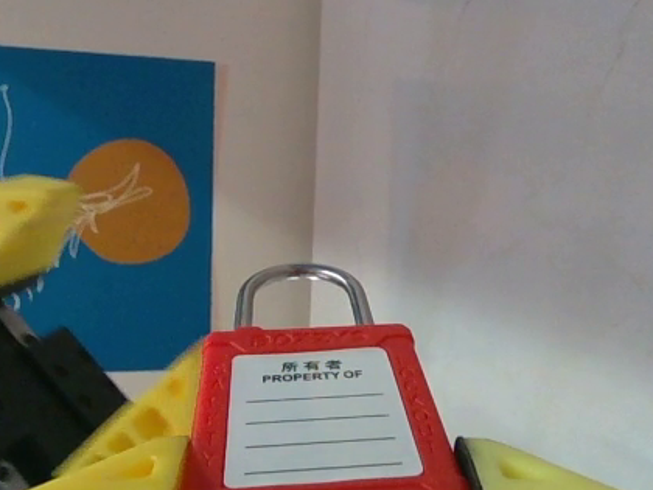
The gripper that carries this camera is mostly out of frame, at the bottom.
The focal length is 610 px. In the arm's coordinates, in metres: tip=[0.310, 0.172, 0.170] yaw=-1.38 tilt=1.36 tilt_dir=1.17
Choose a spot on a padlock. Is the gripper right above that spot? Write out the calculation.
Padlock: pixel (319, 461)
Going straight down, the gripper lands: right of the picture
Gap right in the picture ≈ 0.012 m, ignoring height (the point only appears left of the landing spot because of the viewpoint)
Gap up in the picture ≈ 0.005 m
Picture right, in the arm's axes = (cos(yaw), sin(yaw)) = (cos(-1.38), sin(-1.38)) = (0.190, -0.982)
Picture up, in the arm's axes = (-sin(yaw), cos(yaw)) = (0.982, 0.190)
Move = gap right × picture right + gap up × picture up = 0.012 × (0.190, -0.982) + 0.005 × (0.982, 0.190) = (0.007, -0.011) m
Goal = tip + move = (0.310, 0.172) + (0.007, -0.011) = (0.317, 0.161) m
Length of the move = √(0.007² + (-0.011)²) = 0.013 m
Lined up (within 0.02 m)? 0.013 < 0.02, so yes
